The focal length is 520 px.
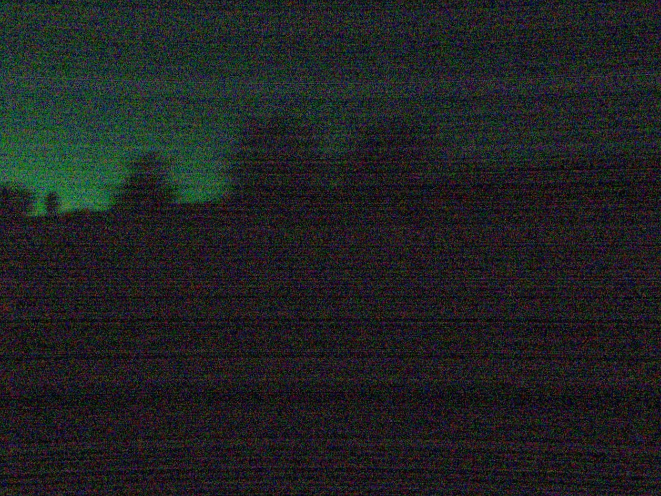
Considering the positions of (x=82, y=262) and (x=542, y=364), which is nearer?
(x=542, y=364)

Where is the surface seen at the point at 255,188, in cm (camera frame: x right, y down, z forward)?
(-329, -250, 2249)

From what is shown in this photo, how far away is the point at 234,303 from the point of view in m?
16.5

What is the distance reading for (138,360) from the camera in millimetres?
9902

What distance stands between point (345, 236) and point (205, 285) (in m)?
6.65

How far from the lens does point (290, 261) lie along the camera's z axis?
62.6 feet

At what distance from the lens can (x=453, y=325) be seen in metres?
12.5

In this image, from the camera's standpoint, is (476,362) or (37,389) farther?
(476,362)

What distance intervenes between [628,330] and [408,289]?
5.35 metres

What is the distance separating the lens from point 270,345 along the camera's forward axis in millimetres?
12489

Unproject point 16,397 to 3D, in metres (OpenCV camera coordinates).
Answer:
(-4.17, 1.91, 6.53)

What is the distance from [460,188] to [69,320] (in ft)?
43.5

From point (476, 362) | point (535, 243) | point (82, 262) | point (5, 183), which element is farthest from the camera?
point (5, 183)

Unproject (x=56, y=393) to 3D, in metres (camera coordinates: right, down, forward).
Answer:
(-3.84, 1.95, 6.91)

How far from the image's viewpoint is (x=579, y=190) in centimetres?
2381

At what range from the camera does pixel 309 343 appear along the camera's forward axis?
491 inches

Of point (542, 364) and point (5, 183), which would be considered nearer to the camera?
point (542, 364)

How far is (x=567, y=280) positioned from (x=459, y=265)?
2.62 m

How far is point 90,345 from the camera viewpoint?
12.3 meters

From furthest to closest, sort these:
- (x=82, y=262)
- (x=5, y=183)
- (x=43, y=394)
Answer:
(x=5, y=183) > (x=82, y=262) > (x=43, y=394)

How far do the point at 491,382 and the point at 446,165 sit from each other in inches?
446

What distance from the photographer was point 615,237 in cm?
1417

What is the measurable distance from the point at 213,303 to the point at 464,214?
29.6 ft
